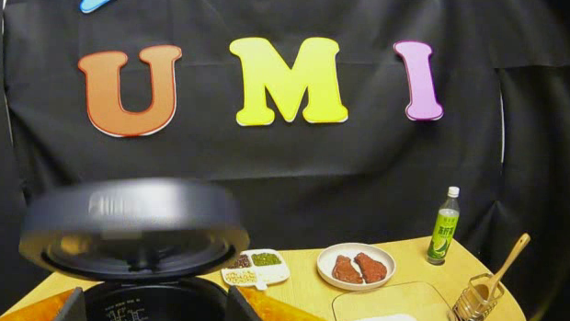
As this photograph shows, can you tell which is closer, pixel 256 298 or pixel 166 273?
pixel 256 298

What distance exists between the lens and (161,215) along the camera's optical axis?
0.477ft

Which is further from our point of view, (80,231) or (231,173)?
(231,173)

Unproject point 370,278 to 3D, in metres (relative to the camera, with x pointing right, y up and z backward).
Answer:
(0.220, -0.285, -0.601)

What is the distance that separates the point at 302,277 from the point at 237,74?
2.042 ft

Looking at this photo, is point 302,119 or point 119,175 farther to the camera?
point 302,119

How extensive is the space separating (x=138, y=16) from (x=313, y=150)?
688 millimetres

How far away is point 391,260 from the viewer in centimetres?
65.7

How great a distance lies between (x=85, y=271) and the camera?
0.758 feet

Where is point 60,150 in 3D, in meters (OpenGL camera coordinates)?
(-0.623, 0.038, -0.648)

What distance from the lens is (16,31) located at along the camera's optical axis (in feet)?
1.76

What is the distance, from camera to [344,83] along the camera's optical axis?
87.0 cm

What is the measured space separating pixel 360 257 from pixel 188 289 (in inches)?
19.38

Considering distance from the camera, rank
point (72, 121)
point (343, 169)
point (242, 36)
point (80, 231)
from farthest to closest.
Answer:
point (343, 169) > point (242, 36) > point (72, 121) > point (80, 231)

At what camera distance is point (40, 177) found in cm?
65.1

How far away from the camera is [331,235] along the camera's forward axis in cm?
94.6

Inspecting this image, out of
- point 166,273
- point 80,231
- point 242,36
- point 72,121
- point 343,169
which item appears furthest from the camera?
point 343,169

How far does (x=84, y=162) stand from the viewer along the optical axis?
26.82 inches

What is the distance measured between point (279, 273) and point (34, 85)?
0.90m

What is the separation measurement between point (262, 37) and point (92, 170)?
67.1cm

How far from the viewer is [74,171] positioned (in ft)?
2.20

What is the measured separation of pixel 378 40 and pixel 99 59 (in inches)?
34.26

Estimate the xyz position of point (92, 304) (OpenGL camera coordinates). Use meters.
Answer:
(-0.202, -0.195, -0.245)
